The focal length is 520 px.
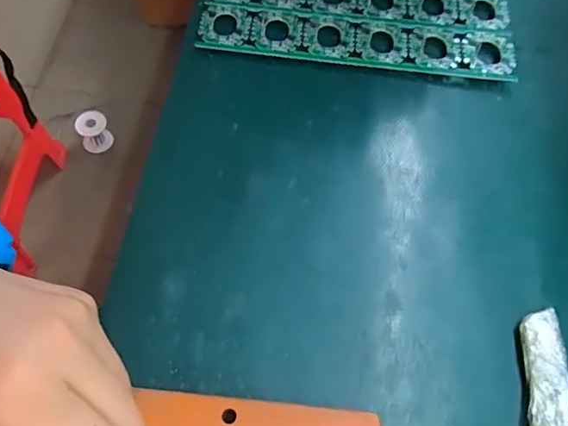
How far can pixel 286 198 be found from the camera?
293 mm

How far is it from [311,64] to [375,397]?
0.207m

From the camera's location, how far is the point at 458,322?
0.268 metres

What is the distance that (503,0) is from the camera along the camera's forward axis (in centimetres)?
37.8

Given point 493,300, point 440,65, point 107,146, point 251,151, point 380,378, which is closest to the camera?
point 380,378

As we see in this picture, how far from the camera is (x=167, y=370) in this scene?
243mm

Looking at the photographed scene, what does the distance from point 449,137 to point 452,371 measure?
140 millimetres

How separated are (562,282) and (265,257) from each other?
0.156 metres

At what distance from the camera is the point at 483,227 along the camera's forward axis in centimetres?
29.8

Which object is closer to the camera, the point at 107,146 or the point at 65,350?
the point at 65,350

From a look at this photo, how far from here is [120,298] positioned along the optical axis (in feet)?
0.834

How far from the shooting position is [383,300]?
269 millimetres

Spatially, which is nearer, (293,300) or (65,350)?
(65,350)

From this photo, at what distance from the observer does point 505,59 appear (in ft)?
1.140

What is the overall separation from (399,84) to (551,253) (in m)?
0.133

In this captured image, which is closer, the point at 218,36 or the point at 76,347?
the point at 76,347

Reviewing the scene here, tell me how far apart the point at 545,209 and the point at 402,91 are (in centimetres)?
10.8

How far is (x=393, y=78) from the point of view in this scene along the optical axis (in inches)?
13.31

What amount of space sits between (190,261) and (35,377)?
0.392 feet

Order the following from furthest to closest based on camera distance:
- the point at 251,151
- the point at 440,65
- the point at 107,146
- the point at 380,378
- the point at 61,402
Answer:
the point at 107,146, the point at 440,65, the point at 251,151, the point at 380,378, the point at 61,402

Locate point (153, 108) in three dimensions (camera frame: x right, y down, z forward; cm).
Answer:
(-31.5, -25.1, 122.8)

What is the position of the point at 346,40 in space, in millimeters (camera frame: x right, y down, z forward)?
(40, -112, 344)

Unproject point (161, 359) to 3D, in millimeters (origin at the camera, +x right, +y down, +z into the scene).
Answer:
(-60, 71, 245)
